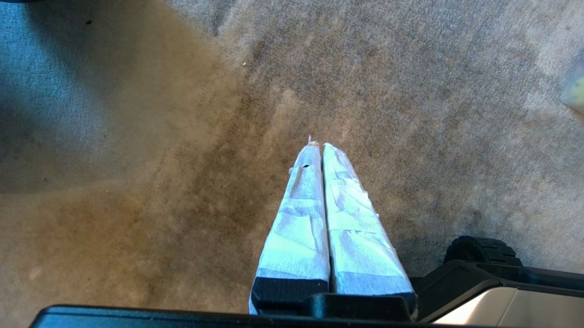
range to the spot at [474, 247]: 48.1 cm.
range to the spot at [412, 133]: 55.1 cm.
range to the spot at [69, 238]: 55.8 cm.
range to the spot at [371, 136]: 55.1 cm.
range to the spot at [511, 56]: 54.4 cm.
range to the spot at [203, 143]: 54.8 cm.
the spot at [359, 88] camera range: 54.5 cm.
